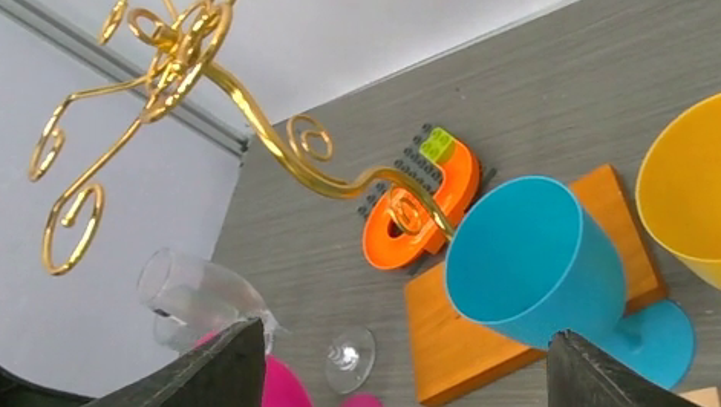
> For this image, determine the depth of the surface at <594, 103>. [cm]
approx. 56.7 cm
> For this image, determine the depth of the surface at <479, 320>. [cm]
approx. 32.9 cm
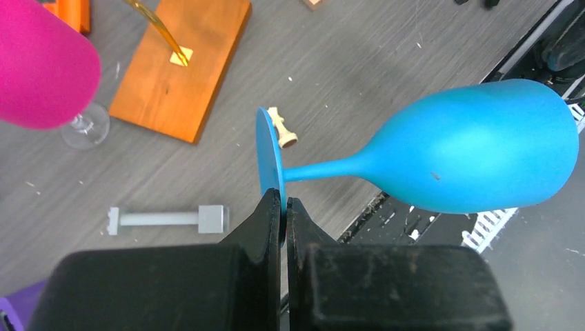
> For this image, determine the depth of the surface at <78, 134>. [cm]
approx. 39.6 cm
> For this image, determine the depth of the surface at <573, 147>. [cm]
approx. 15.6 cm
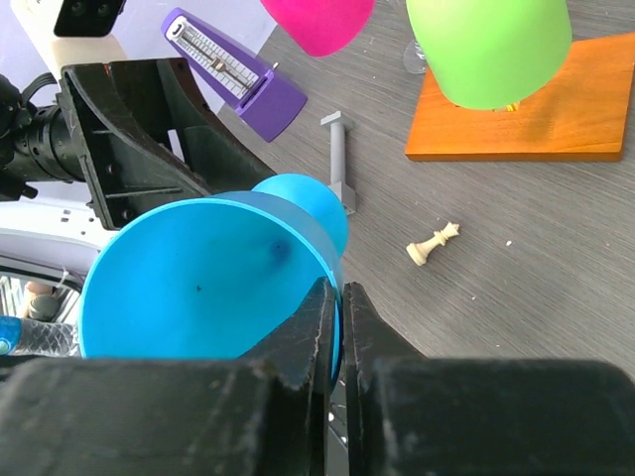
> For this image, determine the depth of the surface at <123, 23>. [cm]
approx. 71.4 cm
> For this image, determine the depth of the surface at <508, 192>. [cm]
approx. 41.3 cm
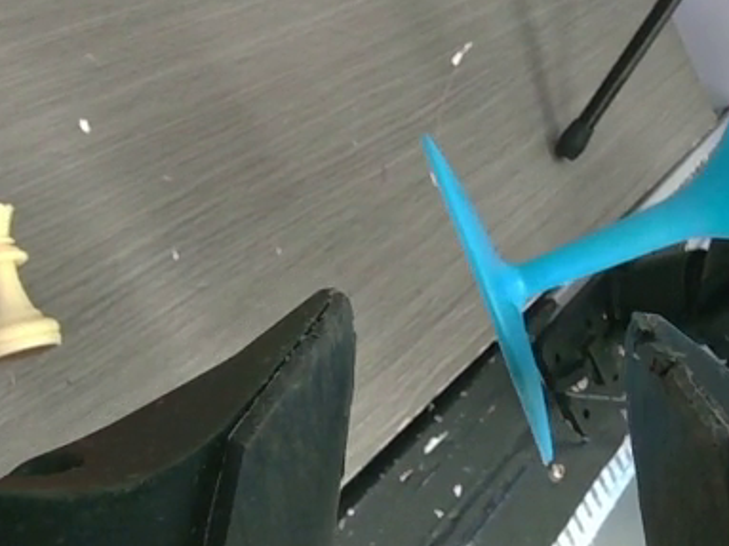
> For this image, determine the depth of the surface at <724, 505>. [cm]
approx. 7.9 cm
> For this image, determine the depth of the surface at <347, 345>. [cm]
approx. 14.0 cm
